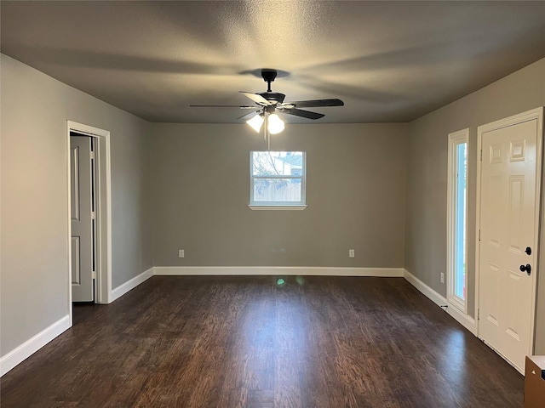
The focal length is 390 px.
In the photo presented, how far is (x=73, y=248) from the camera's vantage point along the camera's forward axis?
4.69 m

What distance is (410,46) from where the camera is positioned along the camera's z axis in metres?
2.60

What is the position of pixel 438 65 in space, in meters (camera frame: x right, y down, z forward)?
(1.28, -1.08, 3.01)

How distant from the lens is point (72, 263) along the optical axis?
4691 mm

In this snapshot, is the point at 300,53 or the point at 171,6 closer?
the point at 171,6

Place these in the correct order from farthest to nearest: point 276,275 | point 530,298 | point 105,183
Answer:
1. point 276,275
2. point 105,183
3. point 530,298

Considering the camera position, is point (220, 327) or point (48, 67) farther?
point (220, 327)

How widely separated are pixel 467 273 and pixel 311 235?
8.73 feet

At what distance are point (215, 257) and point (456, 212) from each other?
11.9 ft

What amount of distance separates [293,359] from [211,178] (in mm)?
3613

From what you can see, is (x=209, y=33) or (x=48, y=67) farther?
(x=48, y=67)

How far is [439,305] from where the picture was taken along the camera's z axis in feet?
15.3

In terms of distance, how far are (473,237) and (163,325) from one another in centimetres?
328

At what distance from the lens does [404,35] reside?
7.89 ft

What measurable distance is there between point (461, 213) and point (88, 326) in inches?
164

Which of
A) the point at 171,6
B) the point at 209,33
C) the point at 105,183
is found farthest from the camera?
the point at 105,183

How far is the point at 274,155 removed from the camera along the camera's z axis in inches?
247

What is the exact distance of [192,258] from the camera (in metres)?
6.29

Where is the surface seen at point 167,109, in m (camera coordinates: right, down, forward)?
(-1.34, -1.21, 4.94)

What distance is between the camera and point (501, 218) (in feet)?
11.1

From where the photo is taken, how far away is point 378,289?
5488 mm

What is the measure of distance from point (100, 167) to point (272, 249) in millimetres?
2885

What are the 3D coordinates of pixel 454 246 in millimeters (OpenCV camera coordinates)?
(2056, 477, 4391)
